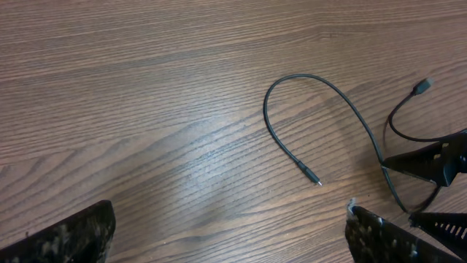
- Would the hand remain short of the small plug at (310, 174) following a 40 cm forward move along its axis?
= No
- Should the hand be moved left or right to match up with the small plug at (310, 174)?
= right
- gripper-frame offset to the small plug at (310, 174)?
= 10.0 cm right / 11.4 cm down / 18.3 cm forward
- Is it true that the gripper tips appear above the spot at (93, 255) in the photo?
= Yes
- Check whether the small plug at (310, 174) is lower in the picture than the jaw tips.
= No
